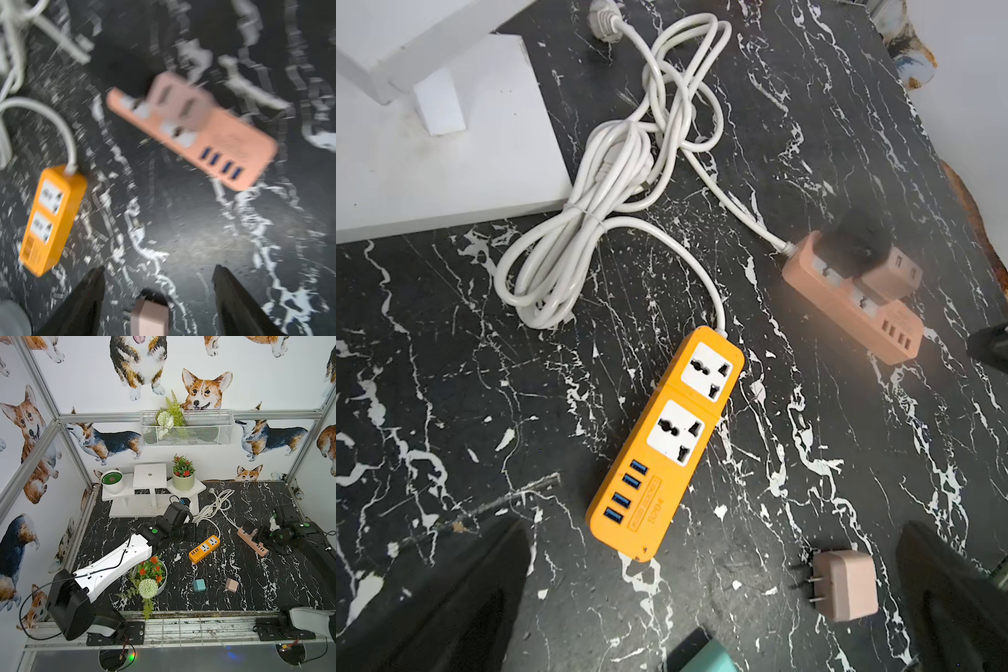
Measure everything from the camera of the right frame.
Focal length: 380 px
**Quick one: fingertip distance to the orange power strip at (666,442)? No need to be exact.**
17 cm

